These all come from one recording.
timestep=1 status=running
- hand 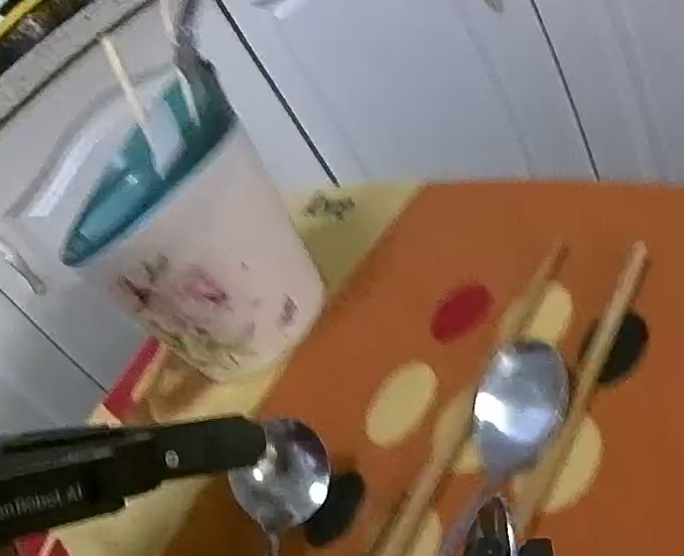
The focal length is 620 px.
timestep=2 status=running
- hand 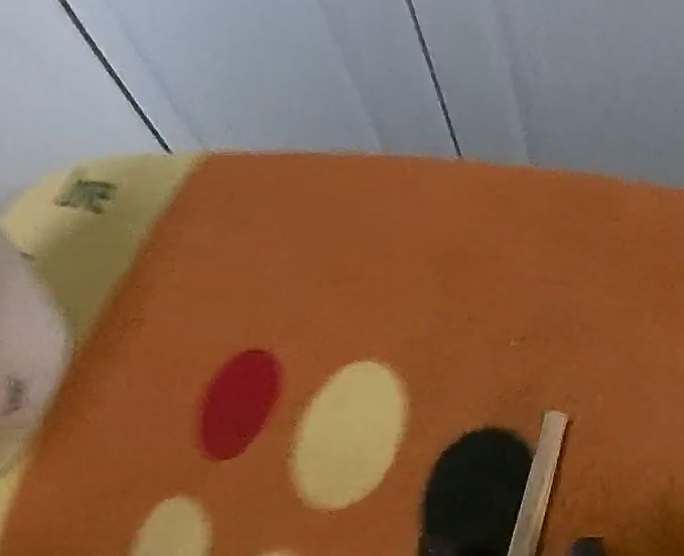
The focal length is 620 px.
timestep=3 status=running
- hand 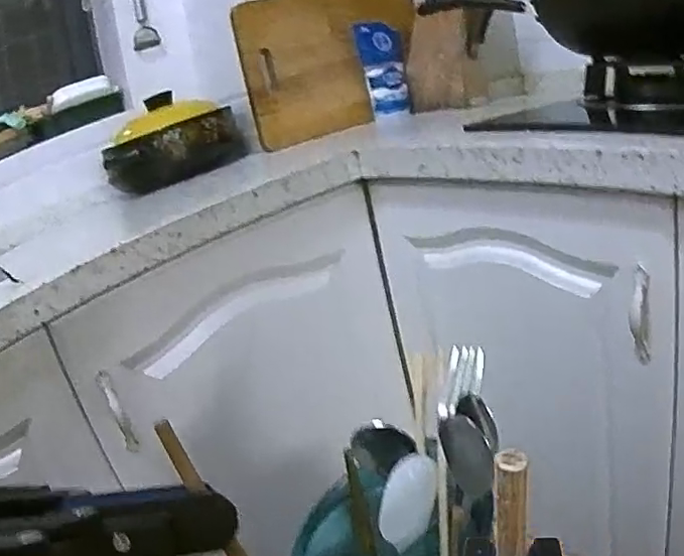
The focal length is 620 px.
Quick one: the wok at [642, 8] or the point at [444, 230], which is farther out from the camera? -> the point at [444, 230]
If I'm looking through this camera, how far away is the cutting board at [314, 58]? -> 43.5 inches
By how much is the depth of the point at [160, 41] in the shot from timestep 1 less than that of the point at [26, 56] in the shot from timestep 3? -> 14.3 inches
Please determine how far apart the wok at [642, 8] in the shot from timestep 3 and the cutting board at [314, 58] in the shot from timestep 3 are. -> 24.2 inches
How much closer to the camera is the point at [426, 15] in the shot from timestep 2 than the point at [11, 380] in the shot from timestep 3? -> 4.7 inches
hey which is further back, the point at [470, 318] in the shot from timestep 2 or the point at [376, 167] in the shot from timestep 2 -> the point at [376, 167] in the shot from timestep 2
